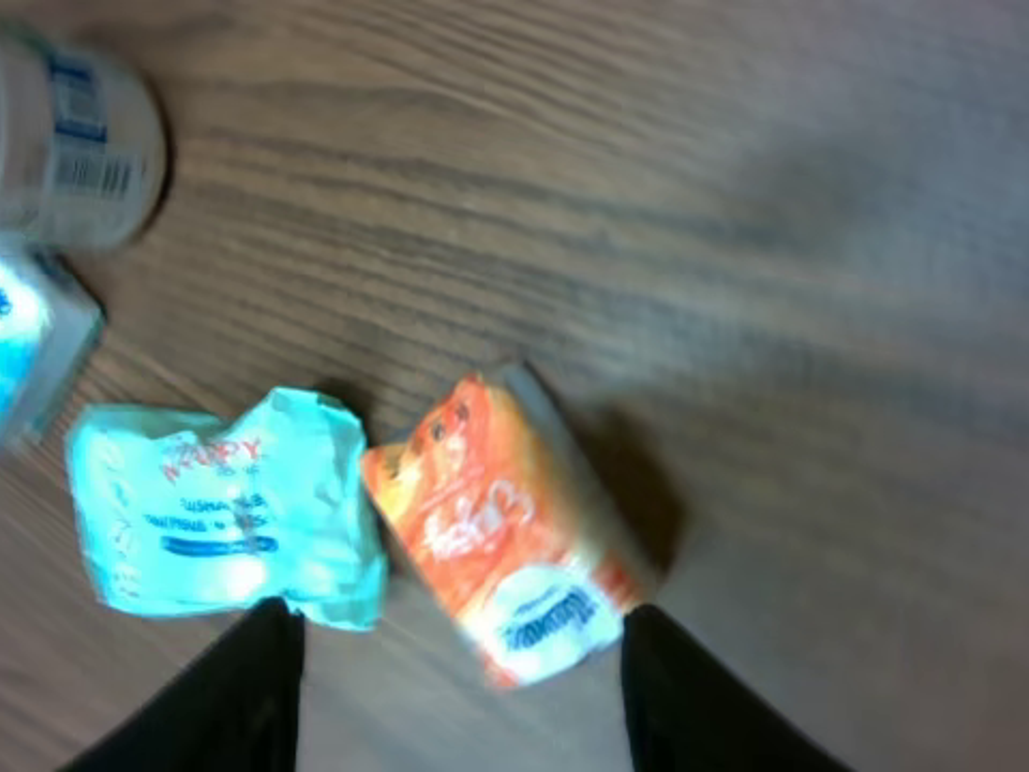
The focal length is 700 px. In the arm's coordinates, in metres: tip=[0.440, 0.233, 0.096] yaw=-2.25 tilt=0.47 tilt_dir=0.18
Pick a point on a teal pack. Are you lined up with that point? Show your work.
Teal pack: pixel (224, 511)
Spot straight below the gripper: (612, 468)
Offset right in the picture ≈ -0.110 m
Offset up in the picture ≈ -0.018 m
Picture right, in the arm's axes = (cos(yaw), sin(yaw)) = (cos(-2.25), sin(-2.25)) = (-0.628, -0.778)
Picture up, in the arm's axes = (-sin(yaw), cos(yaw)) = (0.778, -0.628)
Move = offset right · picture right + offset up · picture up = -0.110 · (-0.628, -0.778) + (-0.018) · (0.778, -0.628) = (0.055, 0.097) m
New position = tip + move = (0.440, 0.233) + (0.055, 0.097) = (0.495, 0.330) m
Length of the move = √(0.055² + 0.097²) = 0.112 m
Lined up (within 0.02 m)? 0.112 ≥ 0.02, so no
